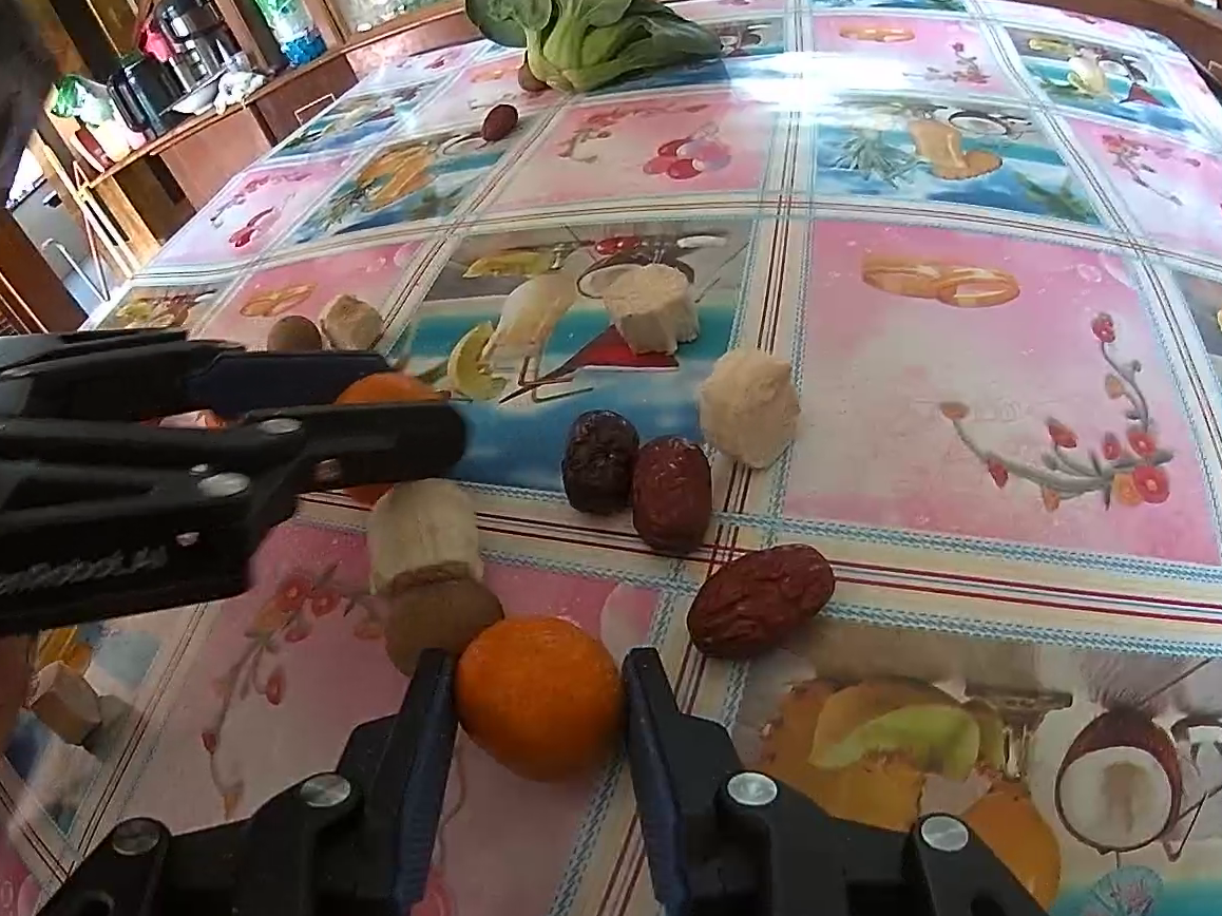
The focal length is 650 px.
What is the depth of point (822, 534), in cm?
13.6
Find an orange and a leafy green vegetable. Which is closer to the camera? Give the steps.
Orange: pixel (536, 687), depth ≈ 10.5 cm
Leafy green vegetable: pixel (584, 20), depth ≈ 31.9 cm
Depths: 10.5 < 31.9
Closer to the camera: orange
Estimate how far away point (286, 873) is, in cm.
6.1
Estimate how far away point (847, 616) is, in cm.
12.3
